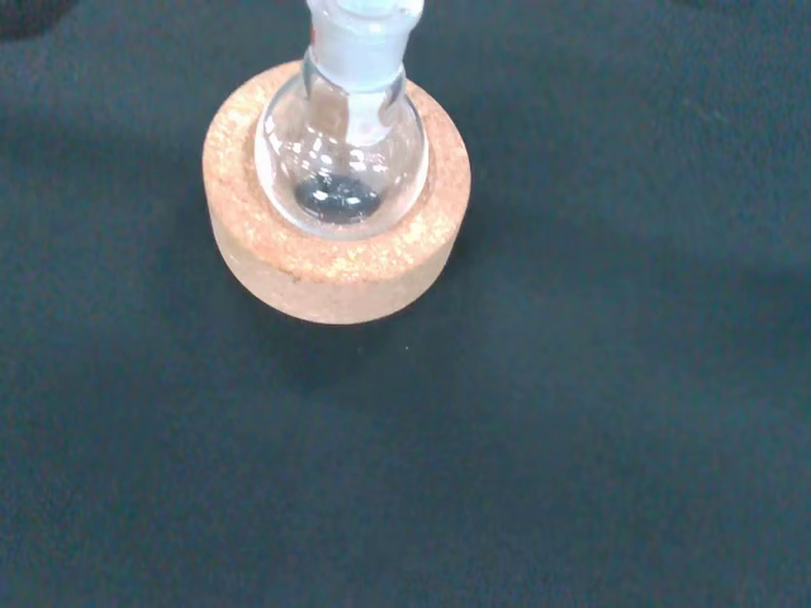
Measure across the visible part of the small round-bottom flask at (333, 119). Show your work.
Actual size ≈ 4.5 cm
Endpoints: (260, 119), (420, 119)
Size in pixels = 420 - 260 = 160 px
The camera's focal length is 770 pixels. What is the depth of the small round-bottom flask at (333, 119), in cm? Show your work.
Distance = focal length × actual size / size in pixels = 770 × 4.5 / 160 = 21.7 cm
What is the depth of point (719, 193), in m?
0.28
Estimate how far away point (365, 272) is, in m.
0.21
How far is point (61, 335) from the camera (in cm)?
22.4
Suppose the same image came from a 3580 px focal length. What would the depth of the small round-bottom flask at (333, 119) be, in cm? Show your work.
Distance = focal length × actual size / size in pixels = 3580 × 4.5 / 160 = 100.7 cm
